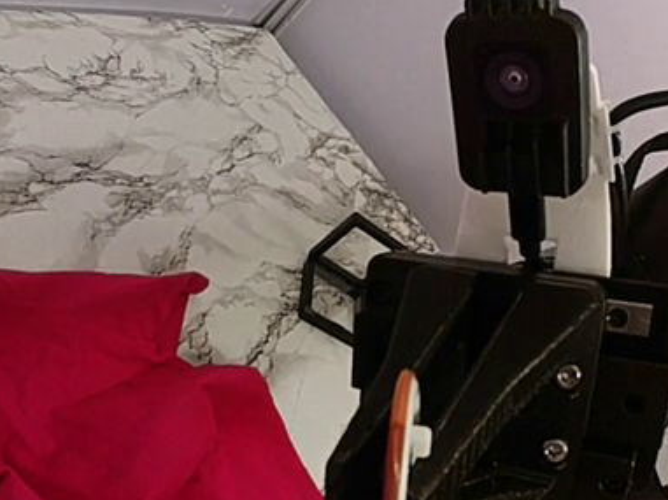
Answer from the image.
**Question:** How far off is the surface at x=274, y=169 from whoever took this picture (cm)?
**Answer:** 62.0 centimeters

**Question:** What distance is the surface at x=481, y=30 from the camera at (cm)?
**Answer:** 13.8 centimeters

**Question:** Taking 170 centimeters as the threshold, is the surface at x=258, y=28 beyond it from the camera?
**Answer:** no

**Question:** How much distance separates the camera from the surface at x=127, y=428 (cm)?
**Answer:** 30.5 centimeters

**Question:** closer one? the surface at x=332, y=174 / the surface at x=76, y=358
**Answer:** the surface at x=76, y=358

